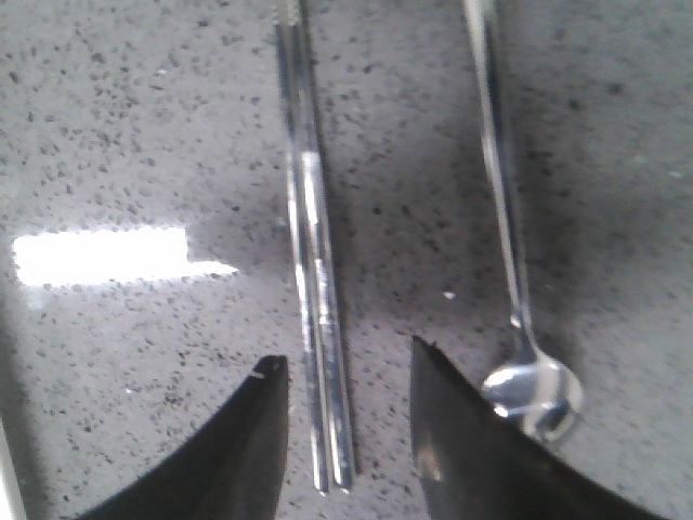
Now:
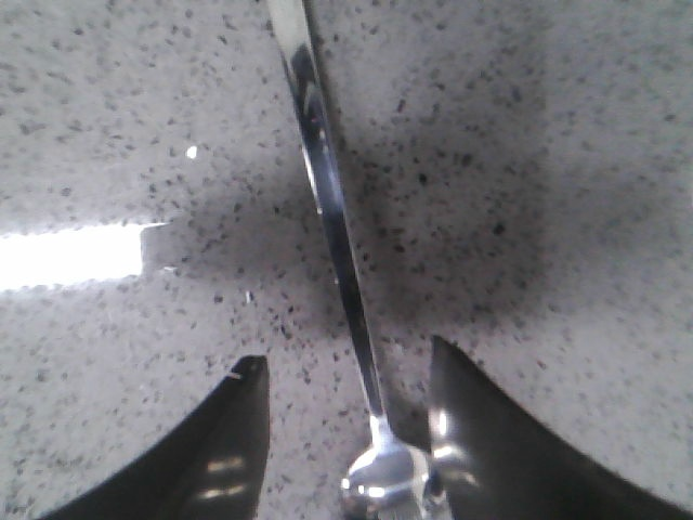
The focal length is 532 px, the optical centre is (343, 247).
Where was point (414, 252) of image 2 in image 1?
[562, 176]
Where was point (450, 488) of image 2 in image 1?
on the gripper
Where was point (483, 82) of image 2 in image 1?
[641, 15]
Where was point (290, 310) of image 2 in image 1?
[441, 225]
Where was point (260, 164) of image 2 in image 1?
[429, 82]
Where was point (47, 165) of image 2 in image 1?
[244, 73]
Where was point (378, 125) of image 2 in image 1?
[541, 50]
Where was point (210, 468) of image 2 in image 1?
on the gripper
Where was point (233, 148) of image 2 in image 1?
[407, 66]
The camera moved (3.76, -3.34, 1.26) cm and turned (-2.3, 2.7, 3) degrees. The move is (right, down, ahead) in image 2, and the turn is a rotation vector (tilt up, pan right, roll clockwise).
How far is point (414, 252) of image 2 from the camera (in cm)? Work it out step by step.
In image 1: (562, 176)
Lens distortion: small
Corrected for the turn = (562, 176) rotated by (2.3, -2.7, -3) degrees = (530, 145)
Parallax in x = 530 − 414 = 116 px
Pixels from centre = 530 − 343 = 187 px
Depth = (focal length × move right − pixels from centre × move ahead) ÷ parallax = (532 × 3.76 − 187 × 1.26) ÷ 116 = (2000.32 − 235.62) ÷ 116 = 1764.7 ÷ 116 = 15.2 cm
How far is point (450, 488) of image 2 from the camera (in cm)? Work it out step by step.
In image 1: it moves with the camera, so can't triangulate
Estimated depth ≈ 10.2 cm
